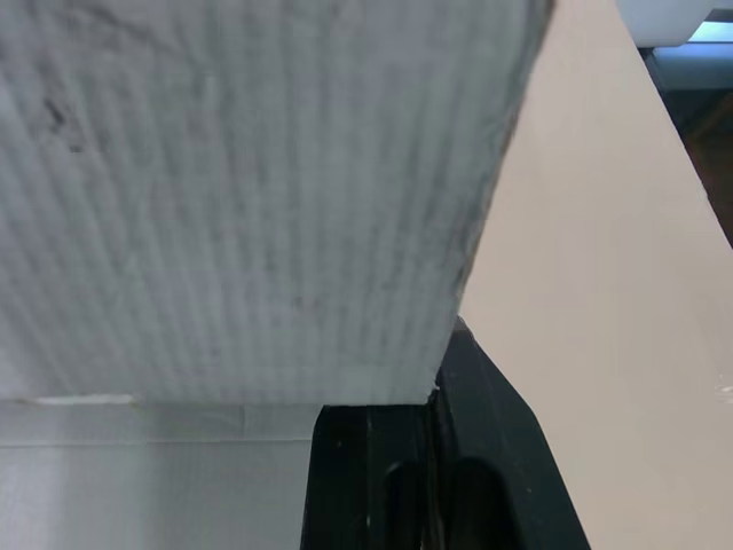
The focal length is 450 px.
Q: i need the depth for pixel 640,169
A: 0.177 meters.
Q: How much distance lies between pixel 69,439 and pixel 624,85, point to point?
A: 0.236 meters.
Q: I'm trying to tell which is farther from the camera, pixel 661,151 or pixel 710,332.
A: Pixel 661,151.
